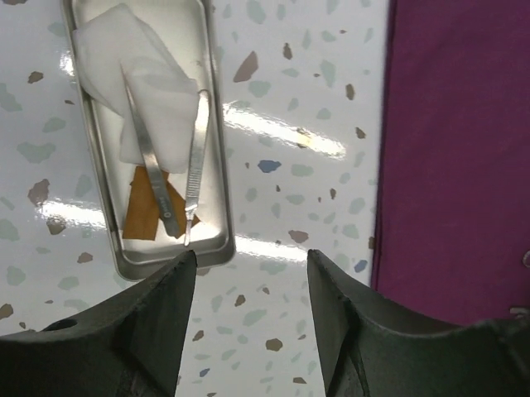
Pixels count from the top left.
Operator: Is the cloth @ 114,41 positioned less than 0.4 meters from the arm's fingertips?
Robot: yes
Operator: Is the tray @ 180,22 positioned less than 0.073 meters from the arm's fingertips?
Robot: no
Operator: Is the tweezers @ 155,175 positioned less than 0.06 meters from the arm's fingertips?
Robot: no
